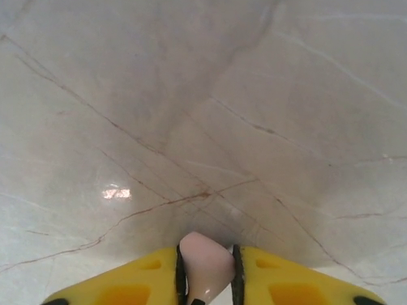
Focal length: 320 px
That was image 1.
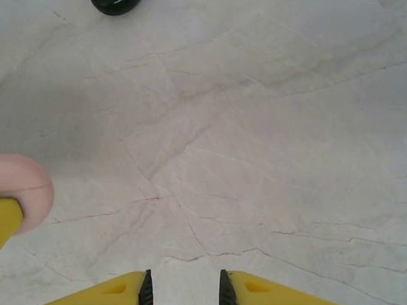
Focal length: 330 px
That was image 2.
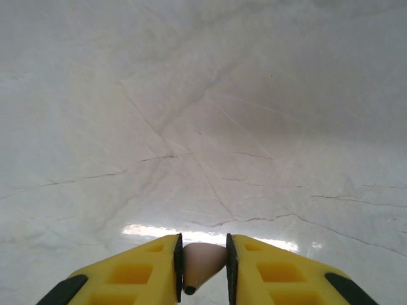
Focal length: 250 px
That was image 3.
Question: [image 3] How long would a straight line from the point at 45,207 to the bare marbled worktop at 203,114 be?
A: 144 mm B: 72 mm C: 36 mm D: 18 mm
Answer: A

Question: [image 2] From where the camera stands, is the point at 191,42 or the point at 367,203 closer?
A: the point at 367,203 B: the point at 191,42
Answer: A

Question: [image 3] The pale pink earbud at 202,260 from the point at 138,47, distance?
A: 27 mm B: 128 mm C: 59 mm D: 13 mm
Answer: B

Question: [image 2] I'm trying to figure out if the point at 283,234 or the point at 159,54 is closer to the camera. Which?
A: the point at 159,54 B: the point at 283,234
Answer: B

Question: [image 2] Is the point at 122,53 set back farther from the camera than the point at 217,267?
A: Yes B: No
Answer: A

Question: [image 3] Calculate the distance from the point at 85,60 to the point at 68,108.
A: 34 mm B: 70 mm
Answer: A

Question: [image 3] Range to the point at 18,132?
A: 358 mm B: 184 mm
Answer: B

